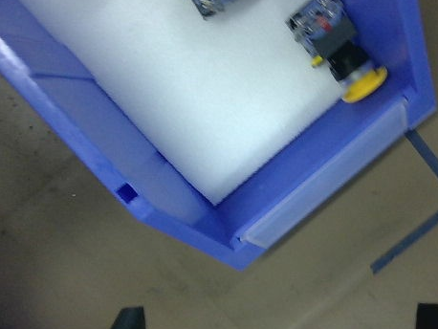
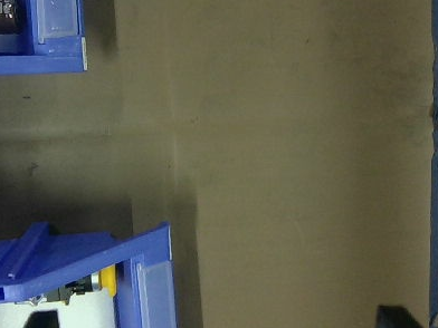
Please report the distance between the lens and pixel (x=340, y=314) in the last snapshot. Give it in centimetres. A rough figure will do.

49

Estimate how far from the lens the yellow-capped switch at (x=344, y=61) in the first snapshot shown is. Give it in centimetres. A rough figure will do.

31

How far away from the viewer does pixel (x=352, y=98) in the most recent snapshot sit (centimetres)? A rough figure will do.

46

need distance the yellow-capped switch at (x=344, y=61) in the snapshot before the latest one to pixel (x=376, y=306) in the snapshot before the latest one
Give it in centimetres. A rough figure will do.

23

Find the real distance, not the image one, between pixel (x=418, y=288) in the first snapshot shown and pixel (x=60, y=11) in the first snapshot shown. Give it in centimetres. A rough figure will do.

39

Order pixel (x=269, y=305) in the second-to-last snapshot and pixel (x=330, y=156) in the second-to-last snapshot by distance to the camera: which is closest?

pixel (x=330, y=156) in the second-to-last snapshot

